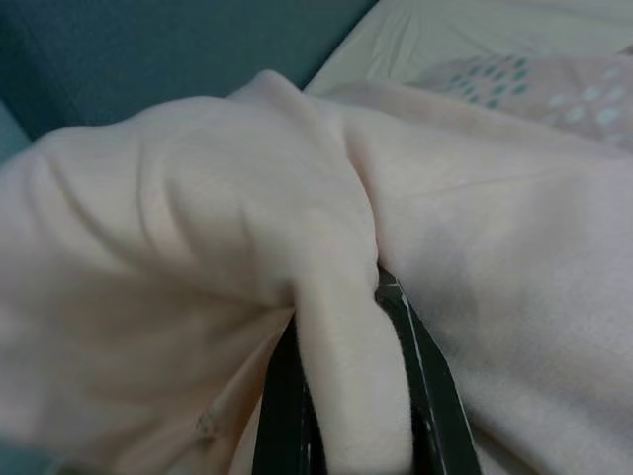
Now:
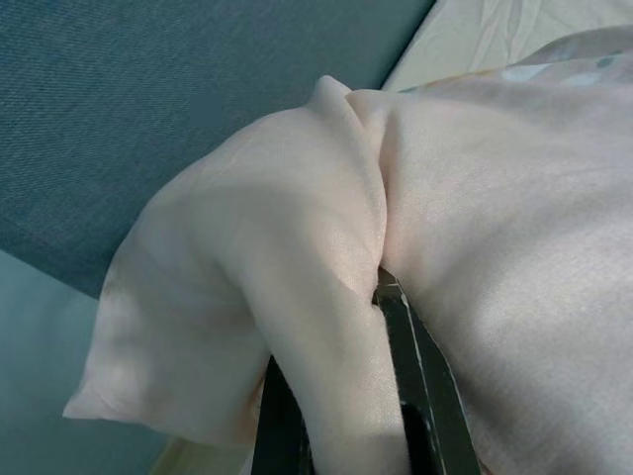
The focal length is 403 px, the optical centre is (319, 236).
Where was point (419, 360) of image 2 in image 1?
on the gripper
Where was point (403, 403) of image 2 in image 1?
on the gripper
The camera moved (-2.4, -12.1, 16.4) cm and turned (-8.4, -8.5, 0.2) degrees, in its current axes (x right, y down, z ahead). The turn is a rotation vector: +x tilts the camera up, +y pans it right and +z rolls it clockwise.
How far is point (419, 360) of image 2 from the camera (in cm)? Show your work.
Match in image 1: it moves with the camera, so can't triangulate
Depth by eye ≈ 6.9 cm
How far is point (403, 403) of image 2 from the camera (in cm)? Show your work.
Match in image 1: it moves with the camera, so can't triangulate
Depth by eye ≈ 6.3 cm
